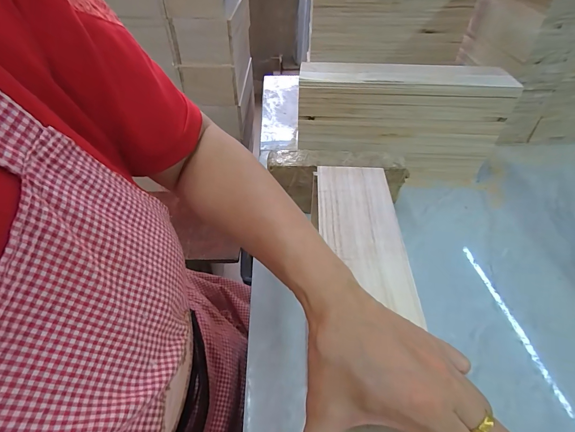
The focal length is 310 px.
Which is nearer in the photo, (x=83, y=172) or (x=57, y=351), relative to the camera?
(x=57, y=351)

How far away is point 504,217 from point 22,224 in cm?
62.3

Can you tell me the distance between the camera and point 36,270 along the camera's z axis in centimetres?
15.0

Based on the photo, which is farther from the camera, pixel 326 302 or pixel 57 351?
pixel 326 302

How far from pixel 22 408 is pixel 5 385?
1.3 cm

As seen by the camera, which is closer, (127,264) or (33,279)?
(33,279)

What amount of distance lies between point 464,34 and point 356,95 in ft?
1.35

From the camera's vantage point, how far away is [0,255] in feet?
0.45

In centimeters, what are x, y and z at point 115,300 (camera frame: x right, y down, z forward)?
(-9.8, 4.8, 17.7)

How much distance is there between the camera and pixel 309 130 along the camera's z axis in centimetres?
54.5

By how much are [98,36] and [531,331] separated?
52.6cm

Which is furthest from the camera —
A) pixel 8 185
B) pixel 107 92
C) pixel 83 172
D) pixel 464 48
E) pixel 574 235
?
pixel 464 48

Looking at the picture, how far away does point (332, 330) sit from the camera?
20.5 centimetres

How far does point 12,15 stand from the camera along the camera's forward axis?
0.15m

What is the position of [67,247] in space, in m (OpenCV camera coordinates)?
(-0.112, 0.016, 0.159)

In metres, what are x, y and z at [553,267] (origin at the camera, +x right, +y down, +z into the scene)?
(0.384, 0.075, 0.450)

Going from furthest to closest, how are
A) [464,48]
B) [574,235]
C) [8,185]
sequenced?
[464,48]
[574,235]
[8,185]

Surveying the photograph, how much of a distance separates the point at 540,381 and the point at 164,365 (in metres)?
0.39

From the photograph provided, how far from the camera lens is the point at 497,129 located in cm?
52.0

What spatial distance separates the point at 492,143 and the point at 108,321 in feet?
2.00

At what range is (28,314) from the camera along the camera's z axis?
14.8 cm

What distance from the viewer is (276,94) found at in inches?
34.31

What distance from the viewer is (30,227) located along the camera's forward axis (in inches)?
5.78
